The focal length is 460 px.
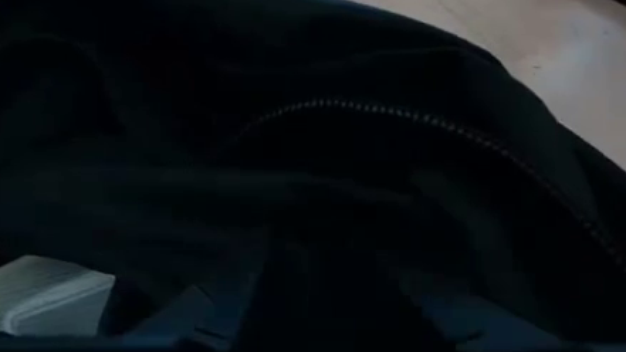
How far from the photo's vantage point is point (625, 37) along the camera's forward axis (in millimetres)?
350

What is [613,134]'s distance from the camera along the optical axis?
0.30 m

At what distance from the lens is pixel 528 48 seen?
355mm

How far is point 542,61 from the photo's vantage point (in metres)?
0.35

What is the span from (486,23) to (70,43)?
12.58 inches

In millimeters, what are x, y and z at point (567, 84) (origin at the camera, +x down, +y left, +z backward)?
(-62, -171, -329)

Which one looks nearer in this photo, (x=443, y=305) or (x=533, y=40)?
(x=443, y=305)

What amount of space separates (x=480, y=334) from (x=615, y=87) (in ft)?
1.06

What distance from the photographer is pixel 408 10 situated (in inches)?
15.97

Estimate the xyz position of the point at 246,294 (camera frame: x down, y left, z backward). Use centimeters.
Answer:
(1.8, 1.0, -7.1)

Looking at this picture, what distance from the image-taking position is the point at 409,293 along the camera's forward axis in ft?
0.24

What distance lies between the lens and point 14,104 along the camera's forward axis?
0.580ft

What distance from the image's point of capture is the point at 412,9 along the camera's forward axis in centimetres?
40.6

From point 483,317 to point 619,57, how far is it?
345mm

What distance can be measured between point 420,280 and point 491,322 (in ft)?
0.05

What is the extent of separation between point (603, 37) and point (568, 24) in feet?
0.09

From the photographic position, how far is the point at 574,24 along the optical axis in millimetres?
365

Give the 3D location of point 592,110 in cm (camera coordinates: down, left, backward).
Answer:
(-4.2, -17.8, -31.2)

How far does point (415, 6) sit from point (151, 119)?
1.003 feet
